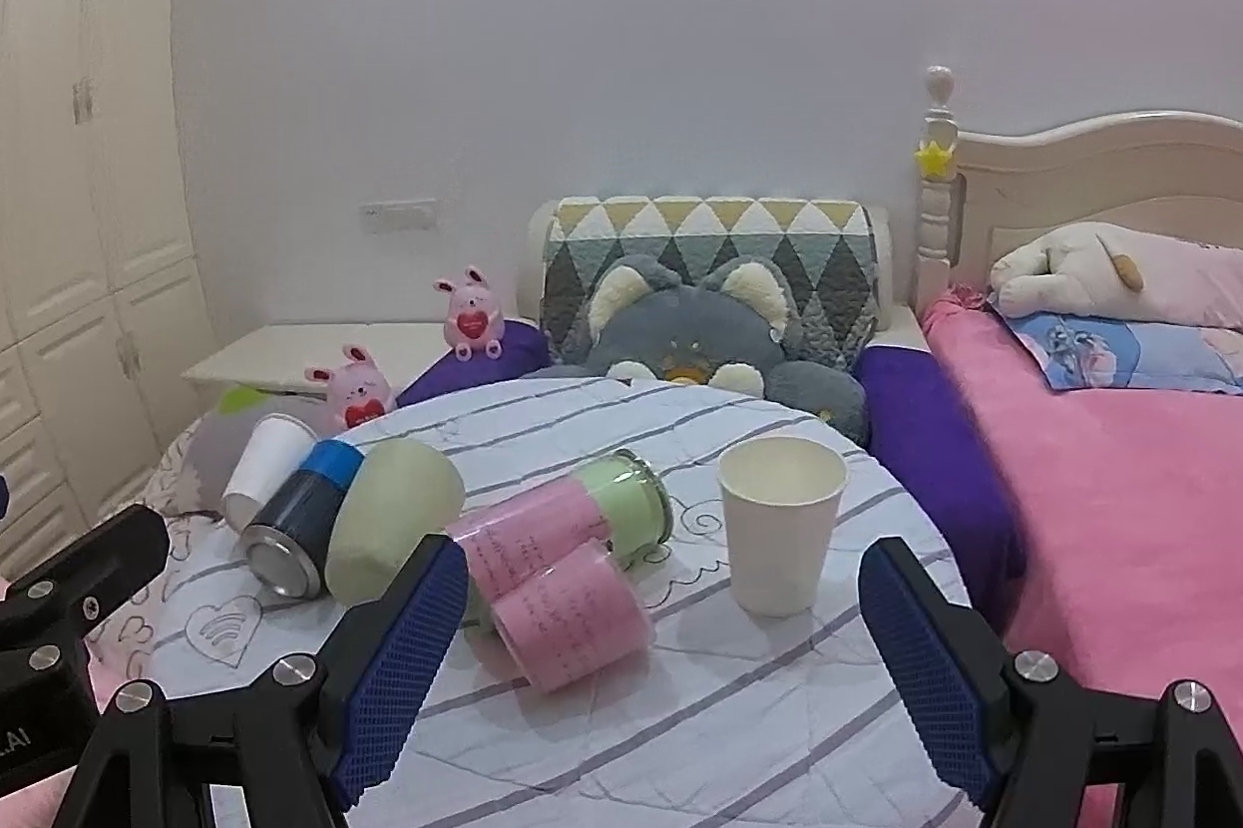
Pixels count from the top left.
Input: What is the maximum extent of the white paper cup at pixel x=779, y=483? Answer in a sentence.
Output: The length of the white paper cup at pixel x=779, y=483 is about 10.2 centimeters.
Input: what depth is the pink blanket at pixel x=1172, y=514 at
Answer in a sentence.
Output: In this image, the depth of the pink blanket at pixel x=1172, y=514 is roughly 54.6 centimeters.
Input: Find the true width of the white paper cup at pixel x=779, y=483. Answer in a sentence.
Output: Side to side, the width of the white paper cup at pixel x=779, y=483 is about 5.5 centimeters.
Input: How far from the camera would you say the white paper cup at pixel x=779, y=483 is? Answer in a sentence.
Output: Seen from the camera, the white paper cup at pixel x=779, y=483 lies at a depth of 34.4 centimeters.
